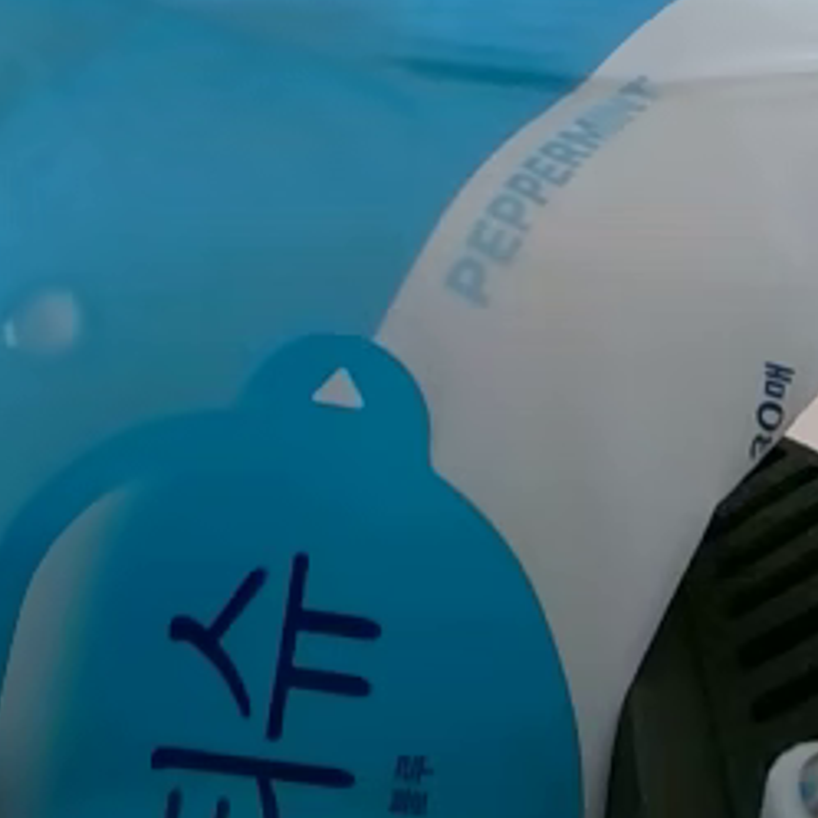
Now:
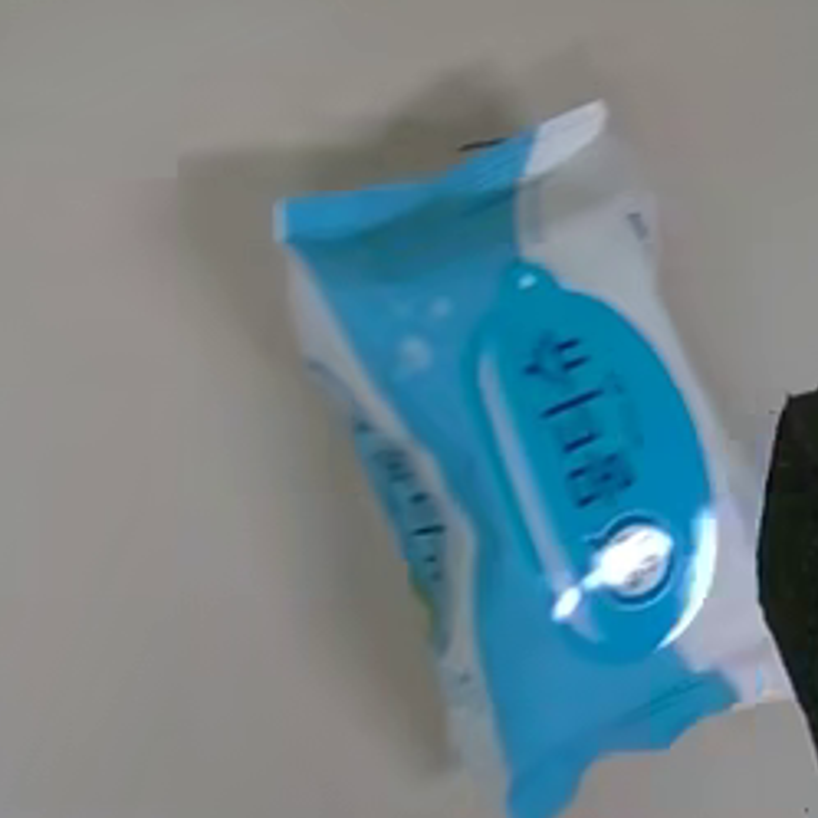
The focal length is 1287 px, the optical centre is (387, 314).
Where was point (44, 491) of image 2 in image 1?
out of view
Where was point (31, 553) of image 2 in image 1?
out of view
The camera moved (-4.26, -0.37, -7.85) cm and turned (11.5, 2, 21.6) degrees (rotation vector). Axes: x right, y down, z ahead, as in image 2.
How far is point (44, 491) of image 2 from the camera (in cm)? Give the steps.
In image 1: out of view, so can't triangulate
Depth ~ 28.8 cm
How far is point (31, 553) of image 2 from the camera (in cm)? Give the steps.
In image 1: out of view, so can't triangulate
Depth ~ 28.6 cm
